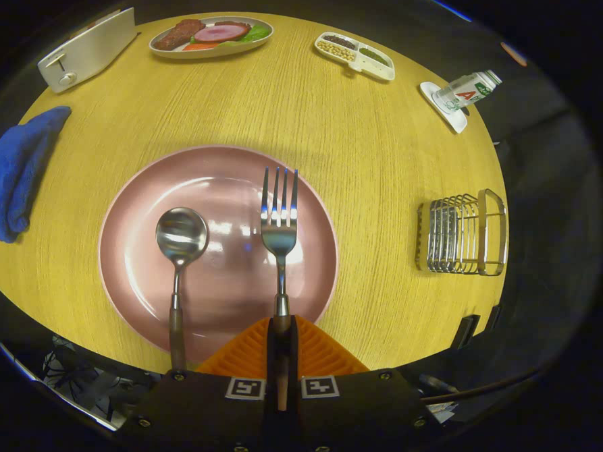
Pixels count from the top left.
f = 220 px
Does the gap between the lens and the spot at pixel (194, 354) exceed 9 in? Write 1 for yes and 0 for no.
0
Please verify whether the lens is less than 10 in from the fork at (279, 232). Write 1 for yes and 0 for no.
1
Please report the distance between the lens and the spoon at (179, 252). [inches] Leave out the unit.
6.5
Between the pink plate at (131, 252) and the counter at (373, 158), which is further from where the shot was taken?
counter
